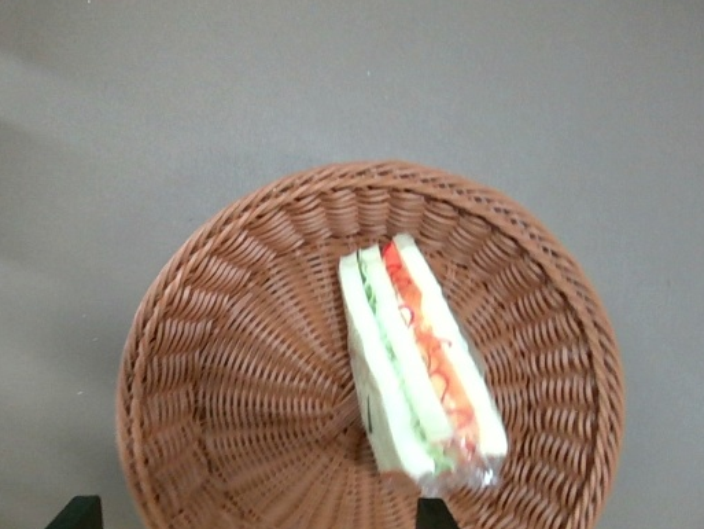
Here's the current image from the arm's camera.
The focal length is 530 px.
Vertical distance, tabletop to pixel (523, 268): 4.5cm
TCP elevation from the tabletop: 19.8cm
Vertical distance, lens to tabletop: 35.6cm
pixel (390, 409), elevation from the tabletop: 11.2cm
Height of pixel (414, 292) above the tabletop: 6.9cm
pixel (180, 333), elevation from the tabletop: 3.3cm
